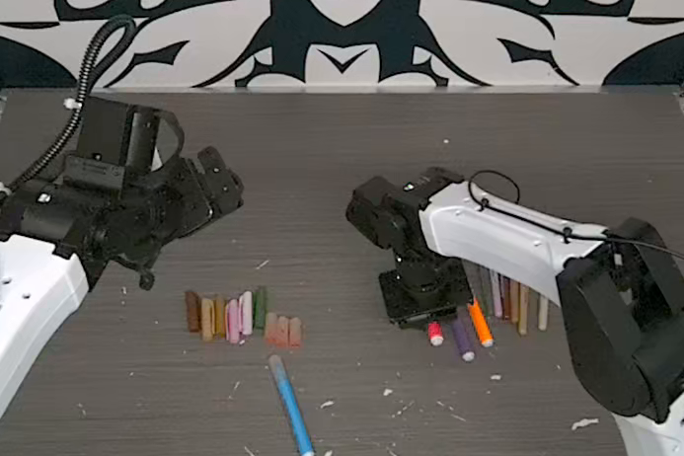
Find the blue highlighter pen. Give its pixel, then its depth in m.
(280, 376), 0.906 m
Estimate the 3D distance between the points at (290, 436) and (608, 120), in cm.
74.8
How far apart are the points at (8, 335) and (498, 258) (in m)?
0.400
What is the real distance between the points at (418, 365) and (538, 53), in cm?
57.6
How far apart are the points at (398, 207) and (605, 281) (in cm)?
23.2
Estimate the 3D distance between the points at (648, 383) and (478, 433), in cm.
37.7
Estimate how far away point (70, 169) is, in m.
0.603
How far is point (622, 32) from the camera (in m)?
1.192
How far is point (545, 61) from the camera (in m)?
1.235
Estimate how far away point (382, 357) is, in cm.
93.0
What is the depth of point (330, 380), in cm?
91.5
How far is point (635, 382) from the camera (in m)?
0.548
